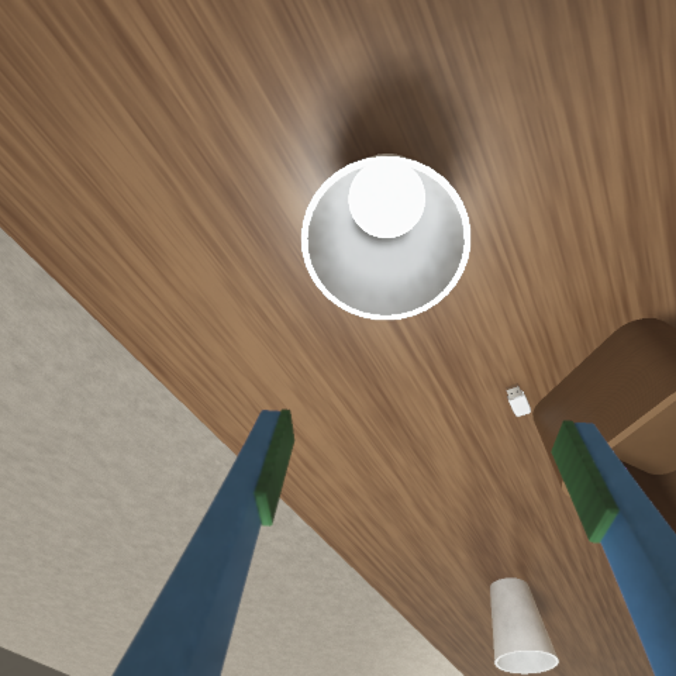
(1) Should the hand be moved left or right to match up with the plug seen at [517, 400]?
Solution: Right
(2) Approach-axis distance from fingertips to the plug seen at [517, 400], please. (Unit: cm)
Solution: Roughly 21.6 centimetres
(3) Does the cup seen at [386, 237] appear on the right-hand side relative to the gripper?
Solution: No
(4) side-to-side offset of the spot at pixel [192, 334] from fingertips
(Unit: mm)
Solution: Left by 184 millimetres
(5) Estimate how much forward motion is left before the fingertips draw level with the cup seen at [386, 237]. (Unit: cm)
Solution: Roughly 22.1 centimetres
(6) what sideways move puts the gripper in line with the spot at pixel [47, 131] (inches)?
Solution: Left by 9.6 inches
